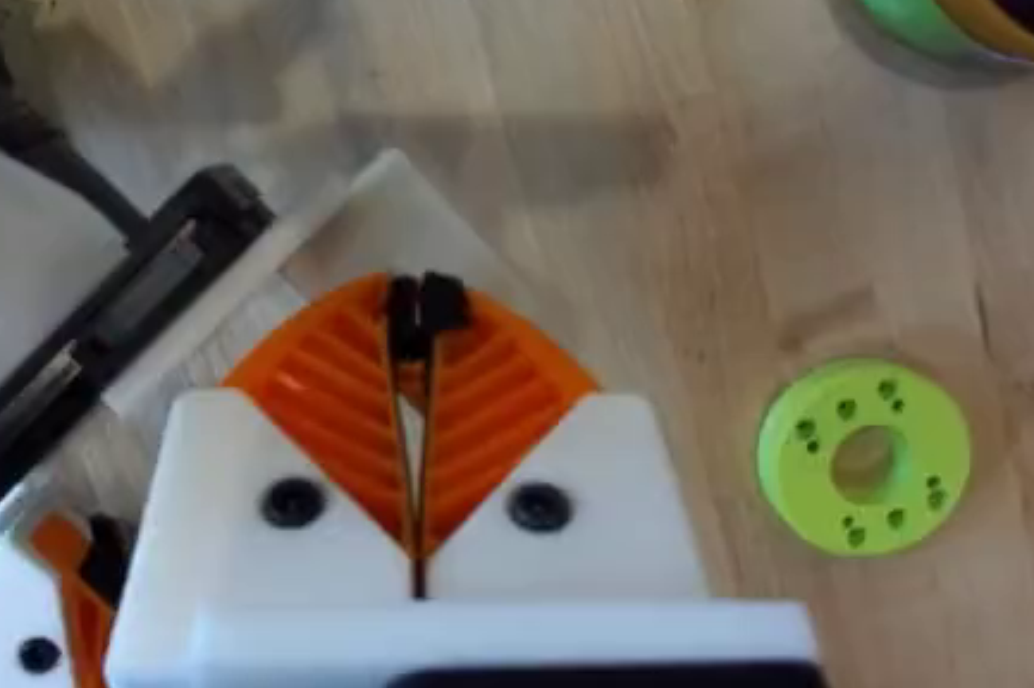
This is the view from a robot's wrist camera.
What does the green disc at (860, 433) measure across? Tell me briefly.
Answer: Close to 88 millimetres.
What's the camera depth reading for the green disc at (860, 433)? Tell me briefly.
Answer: 393 millimetres.
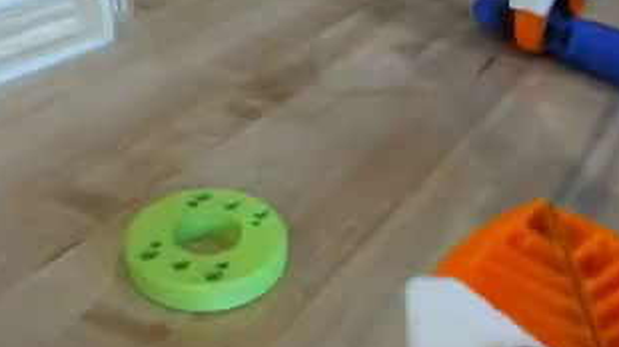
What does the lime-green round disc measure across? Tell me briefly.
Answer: Close to 86 millimetres.
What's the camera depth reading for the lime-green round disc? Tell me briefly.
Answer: 420 millimetres.
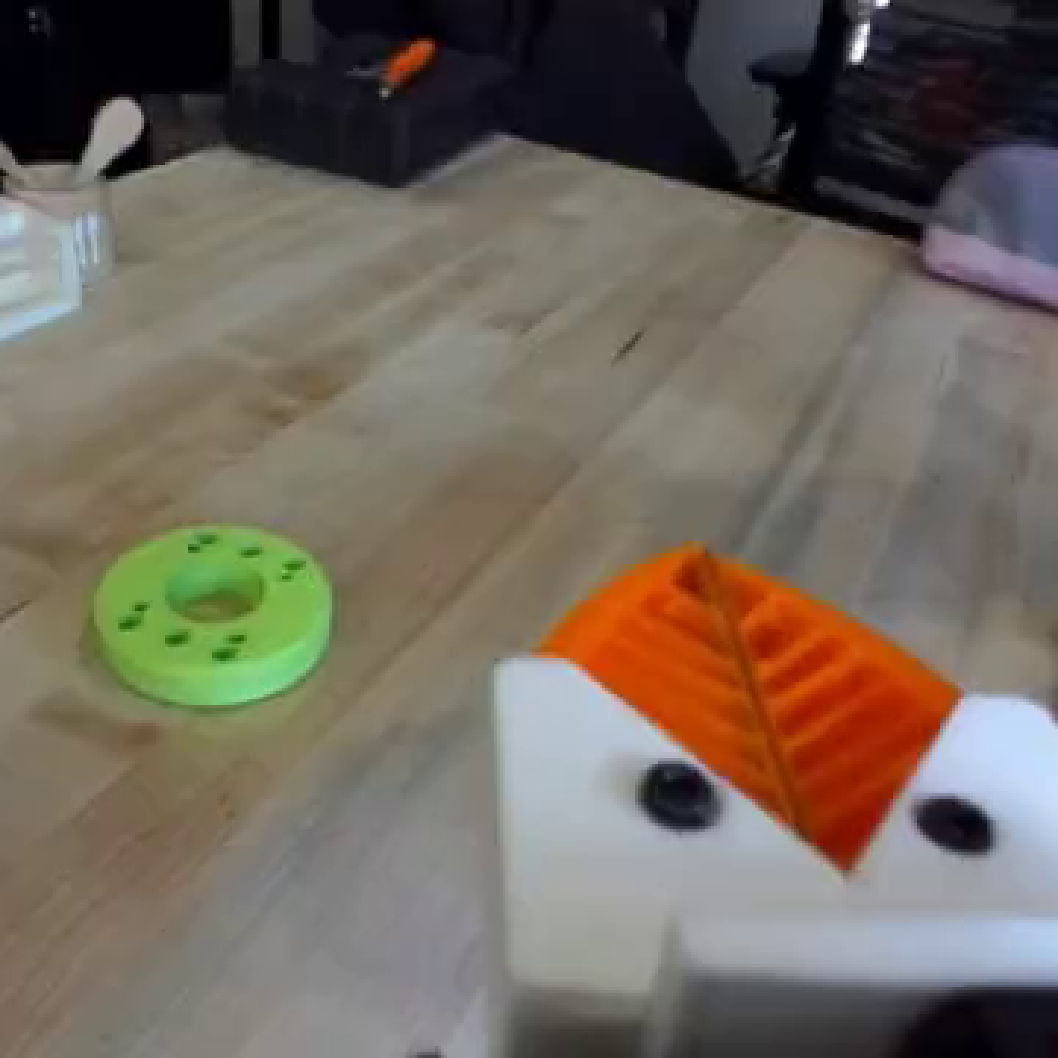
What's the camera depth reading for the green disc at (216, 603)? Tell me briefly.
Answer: 421 millimetres.
